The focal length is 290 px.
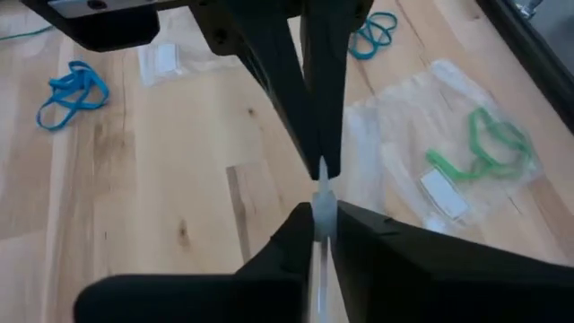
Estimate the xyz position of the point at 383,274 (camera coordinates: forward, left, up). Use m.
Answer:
(0.058, -0.019, -0.022)

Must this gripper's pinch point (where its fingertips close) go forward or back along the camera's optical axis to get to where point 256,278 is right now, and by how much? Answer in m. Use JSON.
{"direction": "back", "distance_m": 0.075}

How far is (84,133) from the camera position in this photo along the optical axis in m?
0.32

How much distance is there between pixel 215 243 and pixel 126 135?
15.8cm

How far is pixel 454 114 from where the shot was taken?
313 millimetres

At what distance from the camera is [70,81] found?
0.33 meters

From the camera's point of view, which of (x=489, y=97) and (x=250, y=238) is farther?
(x=489, y=97)

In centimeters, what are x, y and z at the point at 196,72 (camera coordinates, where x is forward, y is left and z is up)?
(34.4, 10.9, 10.8)

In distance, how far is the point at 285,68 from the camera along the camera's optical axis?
94 mm

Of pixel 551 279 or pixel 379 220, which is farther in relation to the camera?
pixel 379 220

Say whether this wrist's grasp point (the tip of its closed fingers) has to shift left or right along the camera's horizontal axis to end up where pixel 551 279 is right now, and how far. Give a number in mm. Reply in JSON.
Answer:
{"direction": "right", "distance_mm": 21}

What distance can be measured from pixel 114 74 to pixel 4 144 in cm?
13.5

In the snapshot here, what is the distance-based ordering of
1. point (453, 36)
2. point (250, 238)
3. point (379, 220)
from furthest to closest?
point (453, 36)
point (250, 238)
point (379, 220)

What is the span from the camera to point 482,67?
337 millimetres

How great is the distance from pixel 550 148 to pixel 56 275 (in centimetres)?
49.3

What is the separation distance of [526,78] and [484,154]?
0.12m

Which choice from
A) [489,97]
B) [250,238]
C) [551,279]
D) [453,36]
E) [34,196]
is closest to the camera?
[551,279]

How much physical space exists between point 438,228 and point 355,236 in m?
0.23

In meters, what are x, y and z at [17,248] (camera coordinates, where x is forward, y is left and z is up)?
(0.270, 0.253, -0.079)

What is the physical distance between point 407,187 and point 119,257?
278 mm

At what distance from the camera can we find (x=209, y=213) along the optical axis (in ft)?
0.92

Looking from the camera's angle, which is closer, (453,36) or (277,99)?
(277,99)

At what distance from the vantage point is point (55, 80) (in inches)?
13.07

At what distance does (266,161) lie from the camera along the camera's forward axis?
0.30 metres

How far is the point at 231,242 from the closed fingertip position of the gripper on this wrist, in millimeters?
179

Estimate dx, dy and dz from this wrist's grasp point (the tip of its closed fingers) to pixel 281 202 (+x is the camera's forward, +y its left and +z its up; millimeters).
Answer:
(172, 18, -19)

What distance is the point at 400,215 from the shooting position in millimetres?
273
